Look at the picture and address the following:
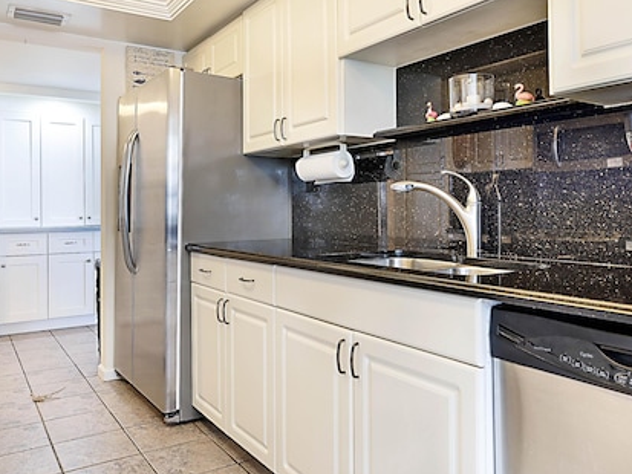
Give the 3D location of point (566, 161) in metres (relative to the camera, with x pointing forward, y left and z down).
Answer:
(1.77, -0.80, -0.24)

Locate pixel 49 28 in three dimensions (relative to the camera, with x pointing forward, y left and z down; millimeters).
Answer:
(3268, 1591, -1249)

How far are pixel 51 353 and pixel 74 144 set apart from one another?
6.83 ft

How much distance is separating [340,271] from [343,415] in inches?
17.4

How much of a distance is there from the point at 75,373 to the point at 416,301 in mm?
3057

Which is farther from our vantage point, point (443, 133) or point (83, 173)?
point (83, 173)

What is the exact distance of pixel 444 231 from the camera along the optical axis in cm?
221

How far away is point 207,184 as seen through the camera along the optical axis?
2.87 meters

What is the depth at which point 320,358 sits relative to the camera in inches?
73.4

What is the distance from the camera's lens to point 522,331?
1224 millimetres

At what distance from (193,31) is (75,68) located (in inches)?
65.3

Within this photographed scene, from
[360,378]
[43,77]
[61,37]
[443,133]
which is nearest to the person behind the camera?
[360,378]

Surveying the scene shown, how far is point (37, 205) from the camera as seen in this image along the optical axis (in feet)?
17.2

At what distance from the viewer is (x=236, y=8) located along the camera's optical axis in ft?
9.72

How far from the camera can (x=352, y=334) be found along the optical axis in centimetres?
172

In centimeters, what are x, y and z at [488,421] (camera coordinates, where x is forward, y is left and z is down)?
(130, -39, 42)

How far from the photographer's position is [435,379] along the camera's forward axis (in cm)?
143

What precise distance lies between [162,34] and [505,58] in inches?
89.5

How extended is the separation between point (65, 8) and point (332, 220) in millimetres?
1843

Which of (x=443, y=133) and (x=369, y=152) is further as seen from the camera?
(x=369, y=152)

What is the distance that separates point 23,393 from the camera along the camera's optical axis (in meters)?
3.39

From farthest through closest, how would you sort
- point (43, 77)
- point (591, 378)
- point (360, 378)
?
point (43, 77) > point (360, 378) > point (591, 378)
